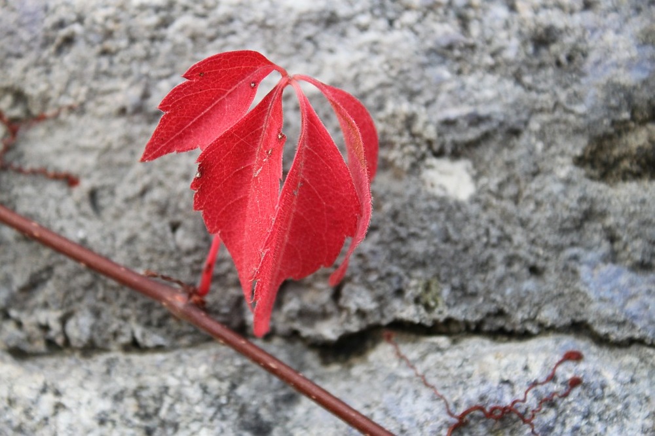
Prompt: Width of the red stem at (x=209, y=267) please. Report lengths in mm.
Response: 2 millimeters

